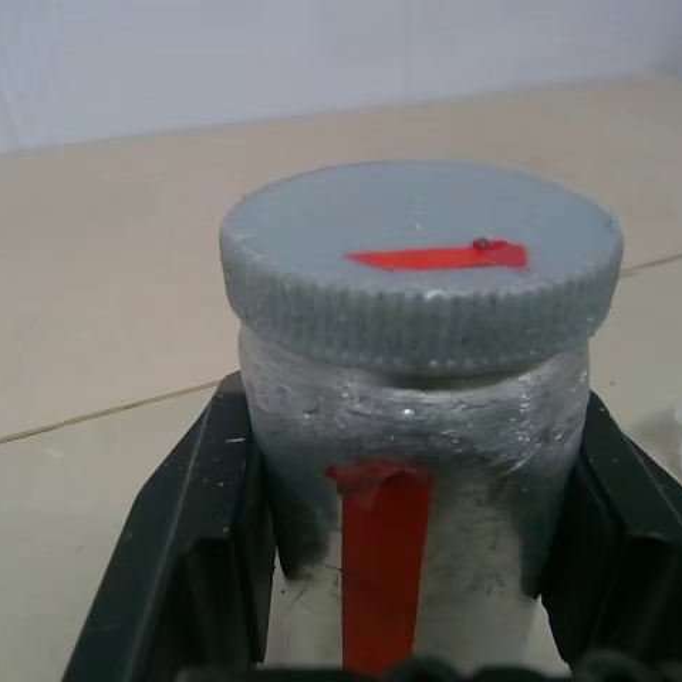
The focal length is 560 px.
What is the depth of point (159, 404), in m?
0.199
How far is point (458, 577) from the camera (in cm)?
6.5
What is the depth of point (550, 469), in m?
0.062
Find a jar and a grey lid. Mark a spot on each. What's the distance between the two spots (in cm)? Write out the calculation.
Jar: at (341, 270), depth ≈ 5.4 cm
Grey lid: at (473, 323), depth ≈ 5.1 cm
Gap in the image plane ≈ 1.3 cm
Depth gap = 5.4 - 5.1 = 0.3 cm
Distance = √(gap in the image plane² + depth gap²) = √(1.3² + 0.3²) = 1.3 cm
